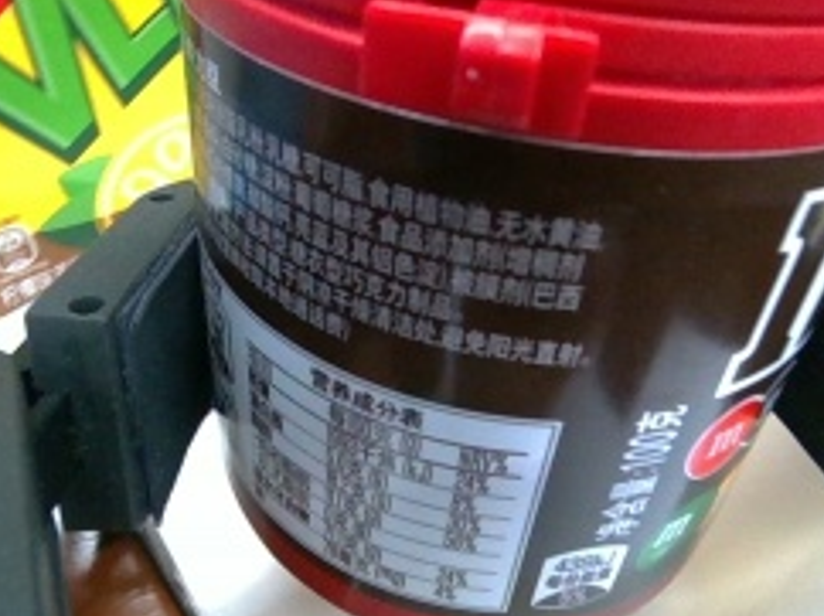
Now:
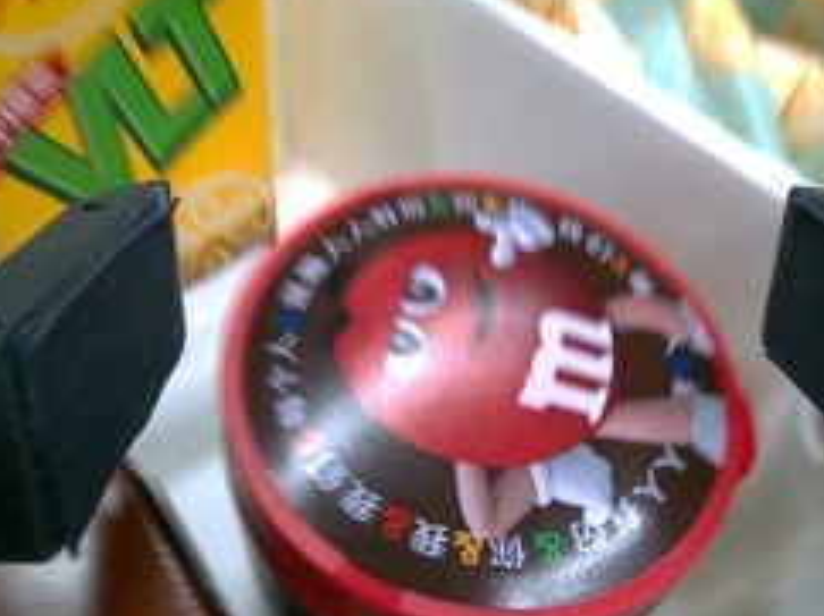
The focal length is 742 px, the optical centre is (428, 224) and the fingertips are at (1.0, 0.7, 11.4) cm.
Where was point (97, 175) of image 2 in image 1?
[48, 100]
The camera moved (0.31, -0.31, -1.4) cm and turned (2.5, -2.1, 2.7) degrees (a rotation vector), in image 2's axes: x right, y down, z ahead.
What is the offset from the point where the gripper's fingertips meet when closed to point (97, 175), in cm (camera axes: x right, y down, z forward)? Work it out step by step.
Same point in image 1: (48, 100)
Lens distortion: small
Corrected for the turn = (48, 100) rotated by (-2.5, 2.1, -2.7) degrees = (79, 152)
Parallax in y = 152 - 175 = -23 px
Pixels from centre = 152 - 224 = -72 px
Depth = (focal length * move down - pixels from centre * move ahead) / parallax = (742 * (-0.31) - (-72) * (-1.4)) / (-23) = (-230.02 - 100.8) / (-23) = -330.82 / (-23) = 14.4 cm
Right of the camera = (x - centre x) * depth / focal length = (97 - 428) * 14.4 / 742 = -6.4 cm
Down from the camera = (y - centre y) * depth / focal length = (175 - 224) * 14.4 / 742 = -1.0 cm
From the fingertips = (right, down, depth) - fingertips = (-6.4, -1.0, 14.4) - (1.0, 0.7, 11.4) = (-7.4, -1.7, 3.0) cm
Between the fingers? no
